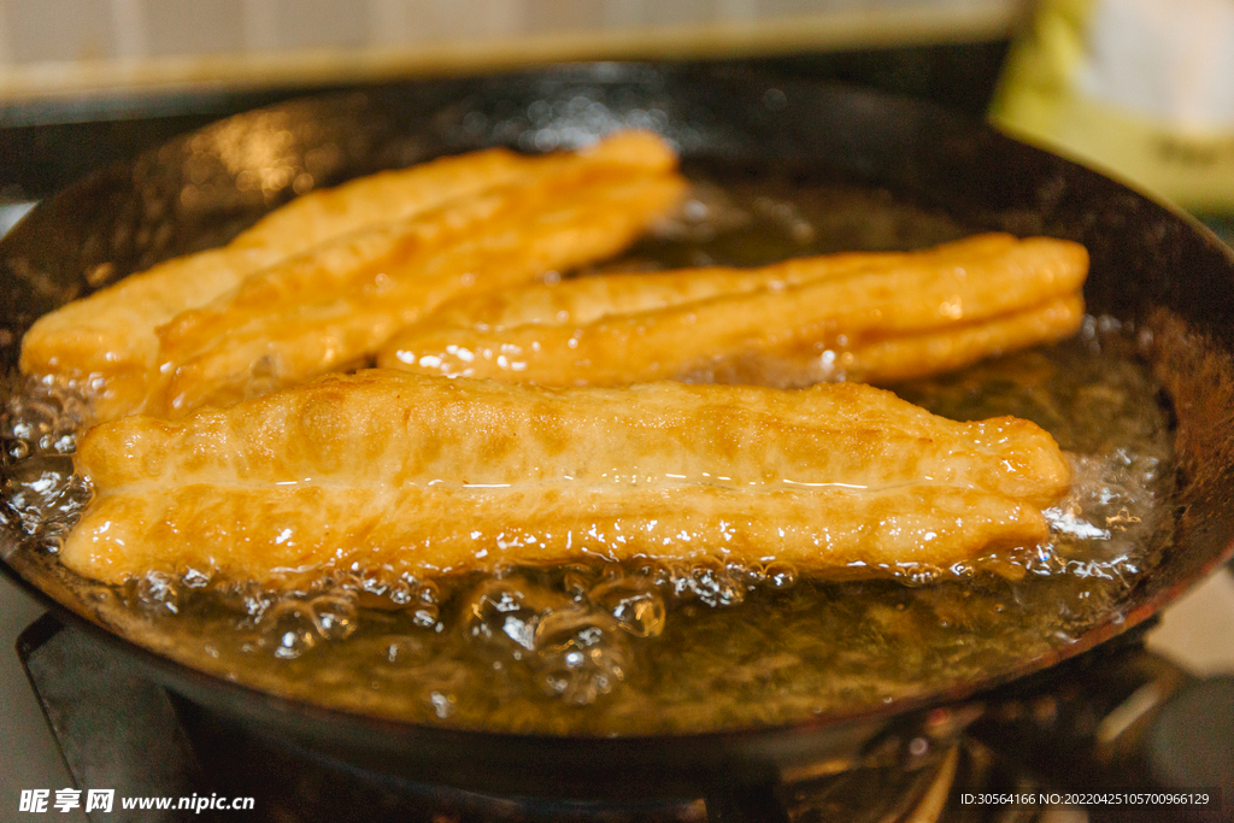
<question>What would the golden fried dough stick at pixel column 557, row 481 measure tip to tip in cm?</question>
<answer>around 21.5 cm</answer>
